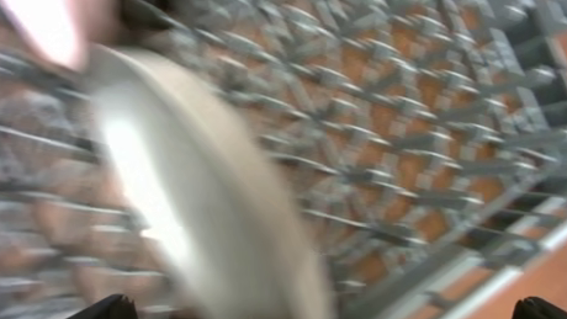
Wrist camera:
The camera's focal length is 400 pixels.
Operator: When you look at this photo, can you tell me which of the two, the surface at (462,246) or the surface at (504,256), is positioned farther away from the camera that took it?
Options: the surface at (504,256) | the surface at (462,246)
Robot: the surface at (462,246)
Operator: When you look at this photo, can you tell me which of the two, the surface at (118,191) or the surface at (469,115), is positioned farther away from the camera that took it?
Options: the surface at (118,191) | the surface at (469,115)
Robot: the surface at (469,115)
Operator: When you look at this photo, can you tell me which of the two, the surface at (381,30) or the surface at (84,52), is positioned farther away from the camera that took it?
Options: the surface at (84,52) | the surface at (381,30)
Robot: the surface at (381,30)
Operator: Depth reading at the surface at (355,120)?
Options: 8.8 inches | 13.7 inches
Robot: 13.7 inches
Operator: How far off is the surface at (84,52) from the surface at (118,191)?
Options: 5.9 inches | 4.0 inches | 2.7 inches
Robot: 4.0 inches
